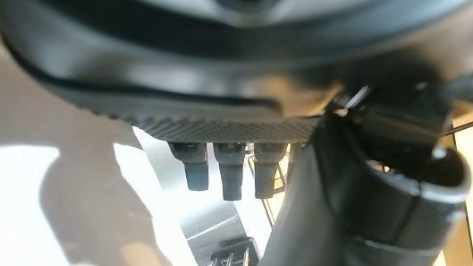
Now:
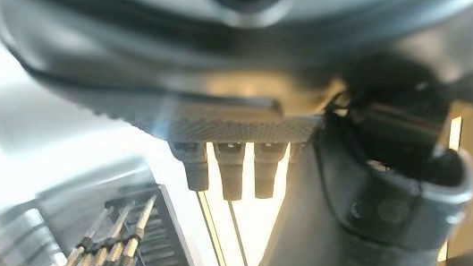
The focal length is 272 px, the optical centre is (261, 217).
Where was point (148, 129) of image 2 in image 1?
on the gripper
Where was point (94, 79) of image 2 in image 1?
on the gripper
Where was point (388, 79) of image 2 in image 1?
on the gripper
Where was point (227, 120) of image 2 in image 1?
on the gripper
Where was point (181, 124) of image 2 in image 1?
on the gripper
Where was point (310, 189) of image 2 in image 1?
on the gripper
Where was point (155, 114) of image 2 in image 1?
on the gripper
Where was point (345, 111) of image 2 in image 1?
on the gripper
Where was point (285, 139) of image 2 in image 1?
on the gripper
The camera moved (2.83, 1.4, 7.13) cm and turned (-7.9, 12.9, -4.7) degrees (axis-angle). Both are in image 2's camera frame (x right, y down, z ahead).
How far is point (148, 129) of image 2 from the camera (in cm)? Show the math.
Same point in image 1: it moves with the camera, so can't triangulate
Depth by eye ≈ 7.9 cm
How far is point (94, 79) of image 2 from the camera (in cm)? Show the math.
Same point in image 1: it moves with the camera, so can't triangulate
Depth by eye ≈ 6.1 cm
